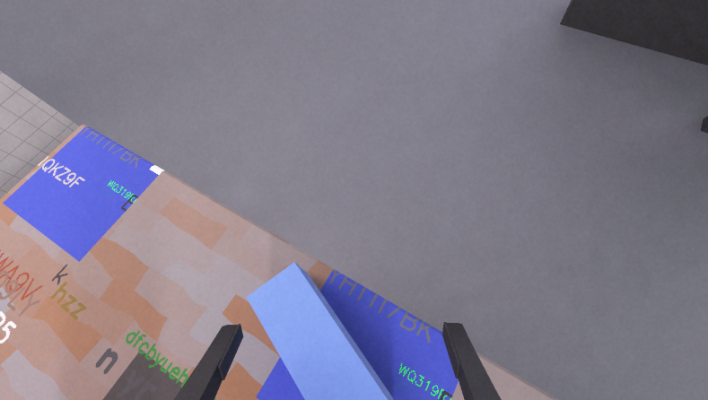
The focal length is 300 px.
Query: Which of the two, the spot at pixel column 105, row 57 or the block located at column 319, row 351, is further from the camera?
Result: The spot at pixel column 105, row 57.
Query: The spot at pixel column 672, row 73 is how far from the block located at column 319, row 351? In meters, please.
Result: 1.620 meters.
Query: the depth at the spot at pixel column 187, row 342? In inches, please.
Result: 8.4 inches.
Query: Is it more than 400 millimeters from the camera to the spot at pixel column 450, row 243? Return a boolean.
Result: True
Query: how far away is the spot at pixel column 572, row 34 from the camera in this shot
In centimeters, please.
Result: 123.1 centimeters.
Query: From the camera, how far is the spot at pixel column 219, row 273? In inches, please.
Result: 9.1 inches.
